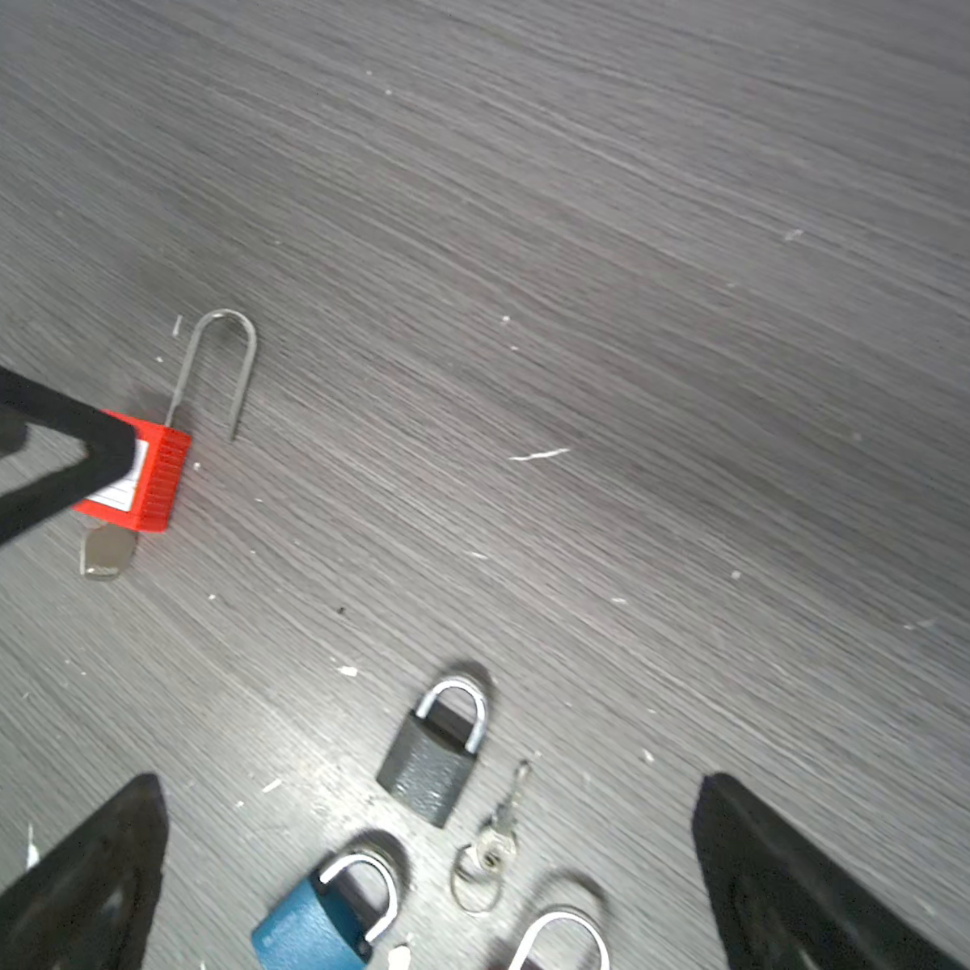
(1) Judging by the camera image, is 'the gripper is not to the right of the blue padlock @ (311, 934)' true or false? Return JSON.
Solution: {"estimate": "false"}
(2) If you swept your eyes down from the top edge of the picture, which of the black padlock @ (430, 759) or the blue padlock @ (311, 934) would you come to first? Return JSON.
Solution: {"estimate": "the black padlock"}
